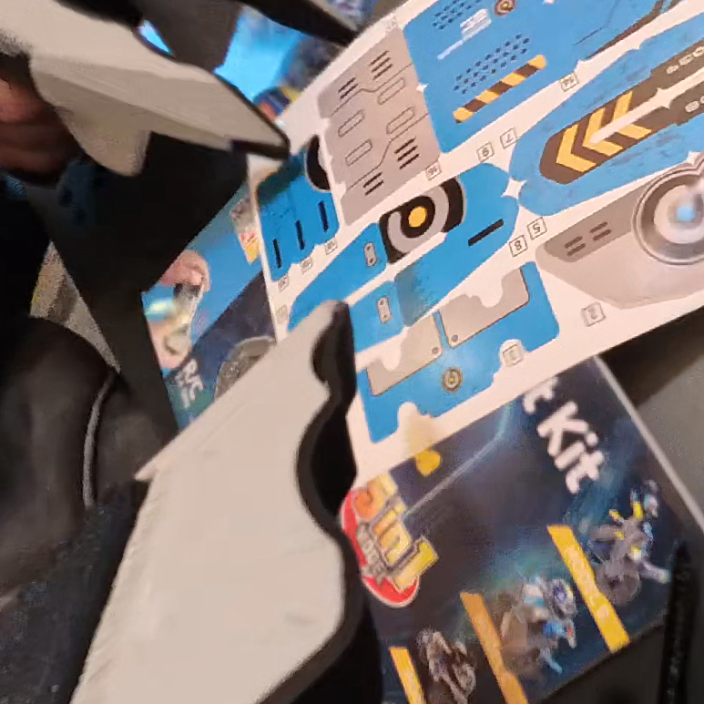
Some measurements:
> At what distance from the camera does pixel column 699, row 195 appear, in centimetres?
14.5 cm.
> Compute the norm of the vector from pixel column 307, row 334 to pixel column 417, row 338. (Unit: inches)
2.6 in.
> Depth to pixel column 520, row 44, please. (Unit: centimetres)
19.0 cm.
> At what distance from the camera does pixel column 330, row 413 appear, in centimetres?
10.5 cm.
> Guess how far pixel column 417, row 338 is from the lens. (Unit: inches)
7.3 in.
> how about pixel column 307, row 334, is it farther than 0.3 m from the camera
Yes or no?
No.
